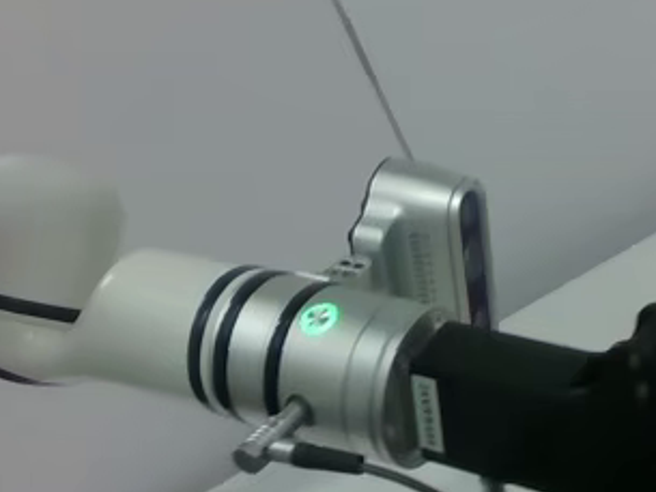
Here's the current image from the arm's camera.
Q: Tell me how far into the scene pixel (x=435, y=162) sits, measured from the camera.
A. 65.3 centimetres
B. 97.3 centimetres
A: B
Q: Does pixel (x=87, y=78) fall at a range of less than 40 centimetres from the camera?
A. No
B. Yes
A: A
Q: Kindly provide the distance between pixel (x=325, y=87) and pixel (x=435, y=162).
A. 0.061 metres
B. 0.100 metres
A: B
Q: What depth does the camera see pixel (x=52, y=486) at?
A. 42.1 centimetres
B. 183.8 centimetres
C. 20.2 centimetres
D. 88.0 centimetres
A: D
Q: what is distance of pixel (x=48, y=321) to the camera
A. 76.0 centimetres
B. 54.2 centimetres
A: B
